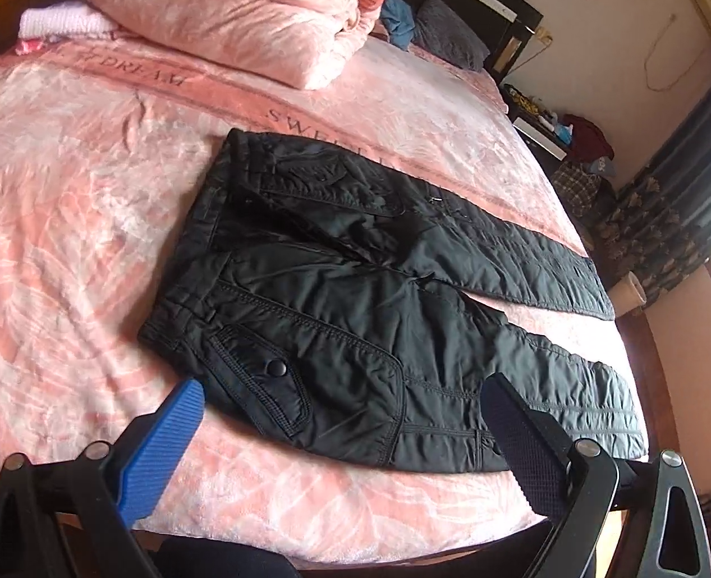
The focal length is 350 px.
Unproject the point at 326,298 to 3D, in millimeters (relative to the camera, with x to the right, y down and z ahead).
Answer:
(-29, 10, 347)

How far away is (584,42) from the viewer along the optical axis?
1396 mm

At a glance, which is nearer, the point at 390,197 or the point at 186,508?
the point at 186,508

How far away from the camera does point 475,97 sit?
122.6 centimetres

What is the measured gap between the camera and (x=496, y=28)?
1.411 metres

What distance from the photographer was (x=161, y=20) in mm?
465

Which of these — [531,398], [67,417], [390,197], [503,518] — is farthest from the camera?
[390,197]

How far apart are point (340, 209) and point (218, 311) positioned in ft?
0.691

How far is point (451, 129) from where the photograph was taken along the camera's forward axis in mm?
849

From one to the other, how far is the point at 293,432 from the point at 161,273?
20.3cm

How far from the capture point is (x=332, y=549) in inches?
9.34

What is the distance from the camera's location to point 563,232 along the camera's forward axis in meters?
0.855

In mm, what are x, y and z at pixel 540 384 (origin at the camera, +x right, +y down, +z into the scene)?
(281, 146, 454)

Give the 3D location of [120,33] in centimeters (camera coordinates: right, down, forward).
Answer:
(-53.5, -58.5, 48.3)

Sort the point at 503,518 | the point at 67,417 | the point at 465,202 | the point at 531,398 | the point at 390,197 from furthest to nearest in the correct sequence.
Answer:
the point at 465,202 → the point at 390,197 → the point at 531,398 → the point at 503,518 → the point at 67,417

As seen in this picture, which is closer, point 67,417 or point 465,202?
point 67,417

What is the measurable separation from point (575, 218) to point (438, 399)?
8.771ft

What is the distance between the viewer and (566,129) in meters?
1.683

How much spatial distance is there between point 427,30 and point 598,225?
7.047ft

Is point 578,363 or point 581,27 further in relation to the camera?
point 581,27

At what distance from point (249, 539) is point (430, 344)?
0.292 meters

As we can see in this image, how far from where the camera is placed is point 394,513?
274 millimetres

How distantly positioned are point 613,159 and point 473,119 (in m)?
2.059
